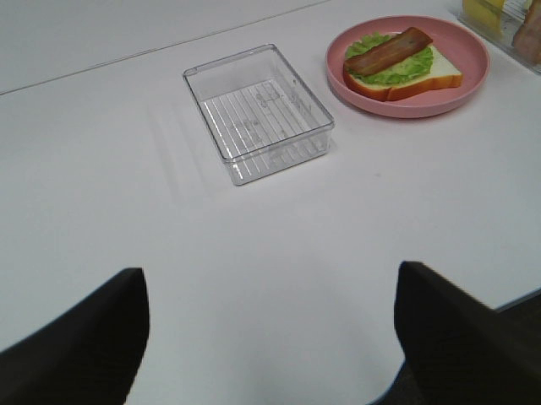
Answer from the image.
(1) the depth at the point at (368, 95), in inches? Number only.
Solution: 21.2
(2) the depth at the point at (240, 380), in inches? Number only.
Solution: 13.4
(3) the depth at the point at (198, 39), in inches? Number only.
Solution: 27.5
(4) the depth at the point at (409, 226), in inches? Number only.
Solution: 16.5
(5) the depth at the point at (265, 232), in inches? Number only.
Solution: 17.0
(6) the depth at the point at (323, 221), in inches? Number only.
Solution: 17.1
